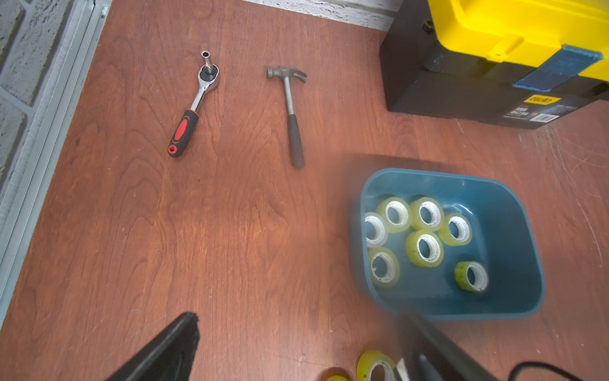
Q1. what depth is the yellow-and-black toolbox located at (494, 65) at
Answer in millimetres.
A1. Looking through the camera, the yellow-and-black toolbox located at (494, 65) is about 273 mm away.

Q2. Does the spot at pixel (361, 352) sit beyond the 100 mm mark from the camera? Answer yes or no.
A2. yes

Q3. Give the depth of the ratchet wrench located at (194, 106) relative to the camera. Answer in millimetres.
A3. Seen from the camera, the ratchet wrench located at (194, 106) lies at a depth of 309 mm.

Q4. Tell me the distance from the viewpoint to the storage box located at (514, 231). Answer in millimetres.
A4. Seen from the camera, the storage box located at (514, 231) lies at a depth of 302 mm.

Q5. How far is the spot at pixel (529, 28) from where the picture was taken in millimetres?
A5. Looking through the camera, the spot at pixel (529, 28) is about 237 mm away.

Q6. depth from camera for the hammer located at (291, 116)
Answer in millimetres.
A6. The distance between the lens and the hammer located at (291, 116) is 334 mm.

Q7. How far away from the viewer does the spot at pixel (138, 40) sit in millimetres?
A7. From where the picture was taken, the spot at pixel (138, 40) is about 338 mm away.

